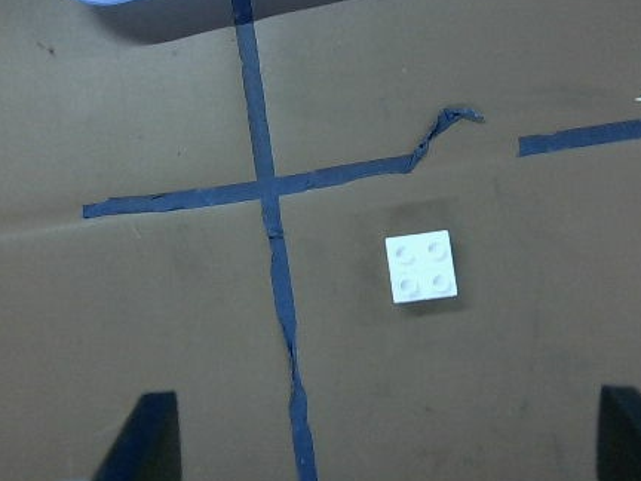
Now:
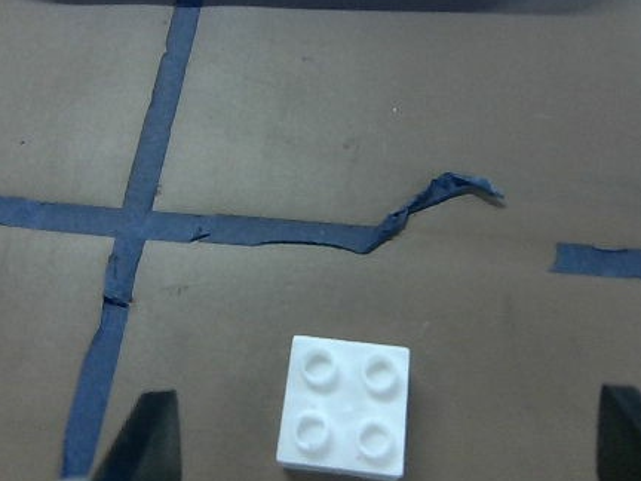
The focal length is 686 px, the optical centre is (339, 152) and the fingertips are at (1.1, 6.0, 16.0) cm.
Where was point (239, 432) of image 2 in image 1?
[367, 287]
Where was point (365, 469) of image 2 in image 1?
[439, 295]
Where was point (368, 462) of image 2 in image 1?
[439, 292]
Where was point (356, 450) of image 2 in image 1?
[432, 288]
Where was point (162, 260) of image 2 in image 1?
[292, 206]
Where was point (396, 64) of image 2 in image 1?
[396, 35]
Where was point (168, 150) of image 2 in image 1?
[270, 135]
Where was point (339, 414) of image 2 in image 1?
[419, 274]
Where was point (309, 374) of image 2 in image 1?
[399, 258]
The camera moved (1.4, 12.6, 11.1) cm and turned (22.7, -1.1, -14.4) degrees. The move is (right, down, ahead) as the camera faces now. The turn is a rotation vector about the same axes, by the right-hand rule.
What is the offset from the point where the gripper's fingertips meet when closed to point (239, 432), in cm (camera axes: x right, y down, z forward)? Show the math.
Same point in image 1: (367, 287)
Lens distortion: small
Corrected for the turn = (367, 287) rotated by (-22.7, 1.1, 14.4) degrees = (307, 614)
Shift in y = 614 - 432 = 182 px
Pixels from centre = 614 - 152 = 462 px
Depth = (focal length * move down - pixels from centre * move ahead) / shift = (686 * 12.6 - 462 * 11.1) / 182 = (8643.6 - 5128.2) / 182 = 3515.4 / 182 = 19.3 cm
Right of the camera = (x - centre x) * depth / focal length = (239 - 339) * 19.3 / 686 = -2.8 cm
Down from the camera = (y - centre y) * depth / focal length = (432 - 152) * 19.3 / 686 = 7.9 cm
From the fingertips = (right, down, depth) - fingertips = (-2.8, 7.9, 19.3) - (1.1, 6.0, 16.0) = (-3.9, 1.9, 3.3) cm
Between the fingers? no
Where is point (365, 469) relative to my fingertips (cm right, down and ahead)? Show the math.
Same point in image 1: (439, 295)
Lens distortion: small
Corrected for the turn = (439, 295) rotated by (-22.7, 1.1, 14.4) degrees = (388, 650)
Shift in y = 650 - 469 = 181 px
Pixels from centre = 650 - 152 = 498 px
Depth = (focal length * move down - pixels from centre * move ahead) / shift = (686 * 12.6 - 498 * 11.1) / 181 = (8643.6 - 5527.8) / 181 = 3115.8 / 181 = 17.2 cm
Right of the camera = (x - centre x) * depth / focal length = (365 - 339) * 17.2 / 686 = 0.7 cm
Down from the camera = (y - centre y) * depth / focal length = (469 - 152) * 17.2 / 686 = 7.9 cm
From the fingertips = (right, down, depth) - fingertips = (0.7, 7.9, 17.2) - (1.1, 6.0, 16.0) = (-0.4, 1.9, 1.2) cm
Between the fingers? no
